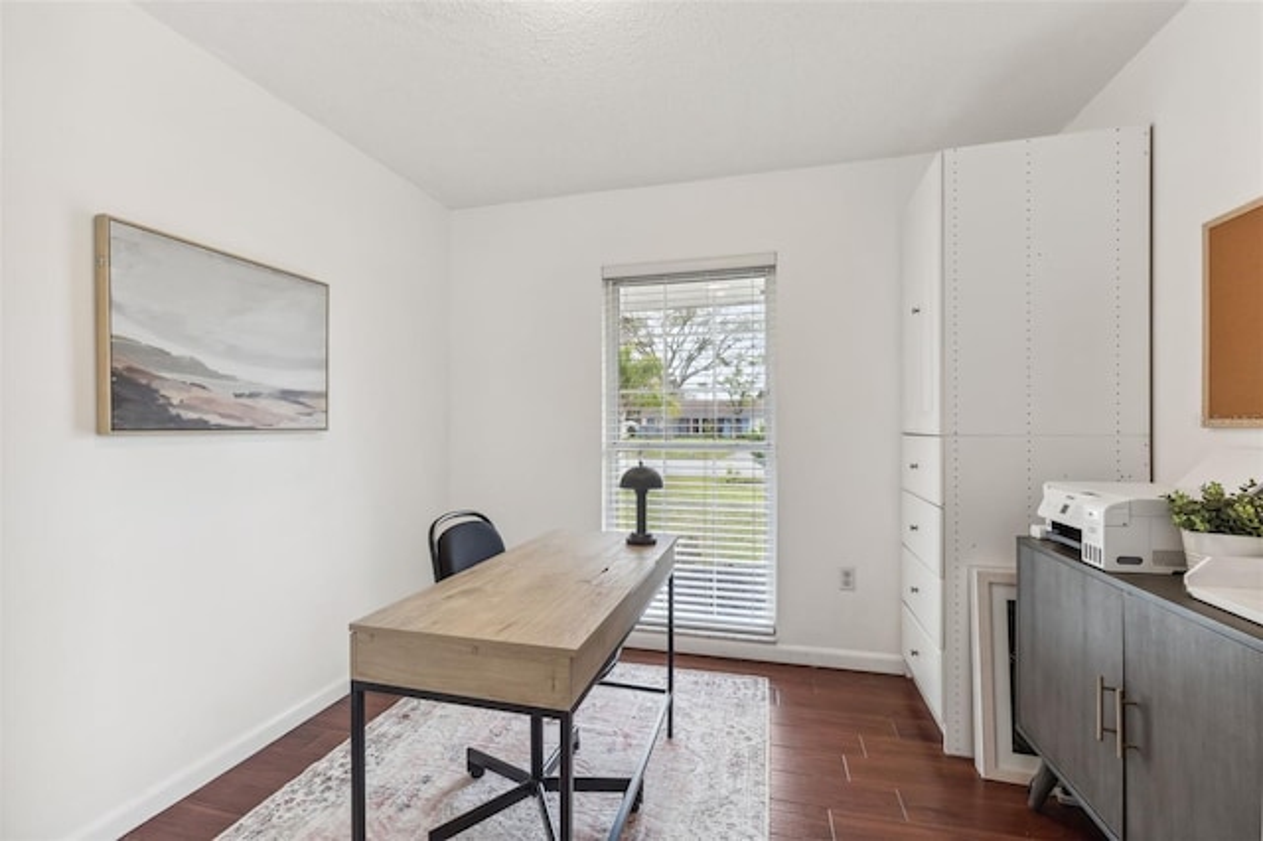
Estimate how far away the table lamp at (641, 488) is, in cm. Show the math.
Edge pixels: (640, 461), (640, 546)
True size ≈ 33.1 cm
Size in pixels = 546 - 461 = 85 px
Focal length ≈ 580 px
Depth = focal length · true size / size in pixels = 580 · 33.1 / 85 = 225.9 cm
